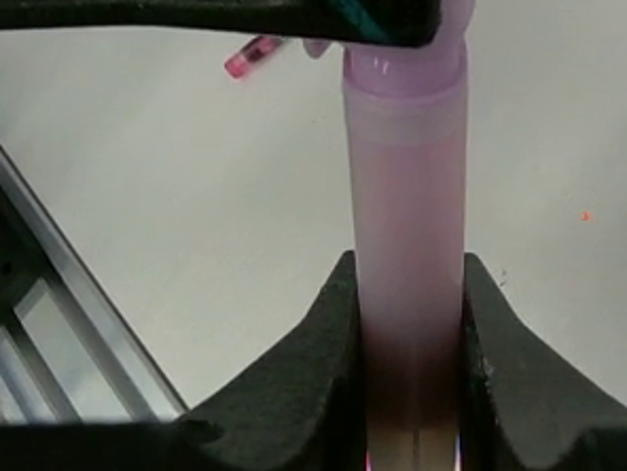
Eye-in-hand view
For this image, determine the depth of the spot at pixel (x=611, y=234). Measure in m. around 0.287 metres
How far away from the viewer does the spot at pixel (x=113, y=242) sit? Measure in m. around 0.404 metres
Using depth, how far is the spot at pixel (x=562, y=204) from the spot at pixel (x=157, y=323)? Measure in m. around 0.186 metres
